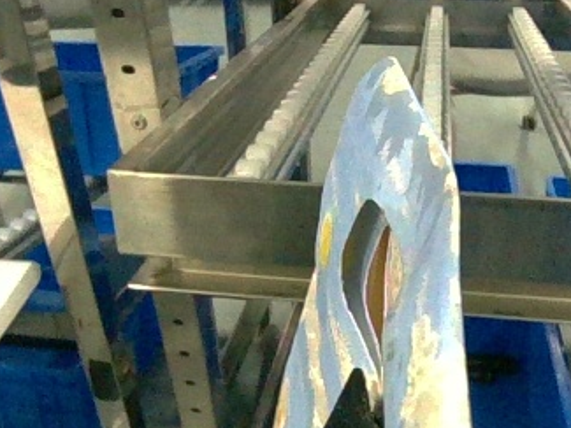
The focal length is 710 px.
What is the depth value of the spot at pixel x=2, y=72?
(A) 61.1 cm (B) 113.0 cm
A
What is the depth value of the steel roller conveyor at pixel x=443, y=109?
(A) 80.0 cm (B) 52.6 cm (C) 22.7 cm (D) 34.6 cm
A
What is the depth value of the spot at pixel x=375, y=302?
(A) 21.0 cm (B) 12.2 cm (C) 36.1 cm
B
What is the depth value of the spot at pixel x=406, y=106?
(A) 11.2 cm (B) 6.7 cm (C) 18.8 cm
A
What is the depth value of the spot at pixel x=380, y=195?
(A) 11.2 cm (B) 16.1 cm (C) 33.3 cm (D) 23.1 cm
A
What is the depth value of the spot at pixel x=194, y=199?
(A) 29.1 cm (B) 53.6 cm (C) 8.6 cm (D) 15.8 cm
B
